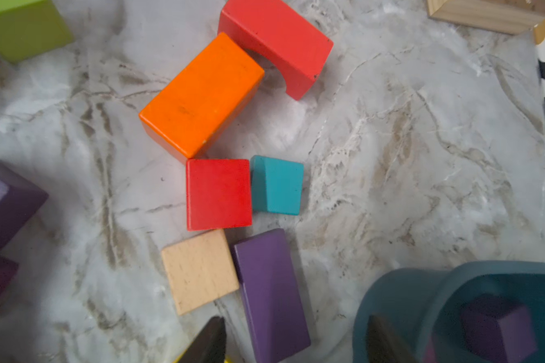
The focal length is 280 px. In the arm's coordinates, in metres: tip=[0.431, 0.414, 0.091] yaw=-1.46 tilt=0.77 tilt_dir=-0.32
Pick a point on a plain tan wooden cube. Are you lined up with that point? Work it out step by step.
Plain tan wooden cube: at (200, 270)
Going straight down, the gripper lands at: (260, 299)
Gap right in the picture ≈ -0.030 m
Gap up in the picture ≈ 0.015 m
Picture right, in the arm's axes = (cos(yaw), sin(yaw)) = (cos(-1.46), sin(-1.46)) = (0.111, -0.994)
Picture up, in the arm's axes = (-sin(yaw), cos(yaw)) = (0.994, 0.111)
Move = gap right × picture right + gap up × picture up = -0.030 × (0.111, -0.994) + 0.015 × (0.994, 0.111) = (0.012, 0.031) m
Target = tip + move = (0.431, 0.414) + (0.012, 0.031) = (0.443, 0.445) m
Length of the move = √(0.012² + 0.031²) = 0.033 m
Lined up (within 0.02 m)? 0.033 ≥ 0.02, so no
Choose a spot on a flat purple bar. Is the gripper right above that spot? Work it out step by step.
Flat purple bar: at (272, 295)
Going straight down, the gripper lands at: (260, 299)
Gap right in the picture ≈ 0.006 m
Gap up in the picture ≈ 0.002 m
Picture right, in the arm's axes = (cos(yaw), sin(yaw)) = (cos(-1.46), sin(-1.46)) = (0.111, -0.994)
Picture up, in the arm's axes = (-sin(yaw), cos(yaw)) = (0.994, 0.111)
Move = gap right × picture right + gap up × picture up = 0.006 × (0.111, -0.994) + 0.002 × (0.994, 0.111) = (0.003, -0.006) m
Target = tip + move = (0.431, 0.414) + (0.003, -0.006) = (0.434, 0.408) m
Length of the move = √(0.003² + (-0.006)²) = 0.007 m
Lined up (within 0.02 m)? 0.007 < 0.02, so yes
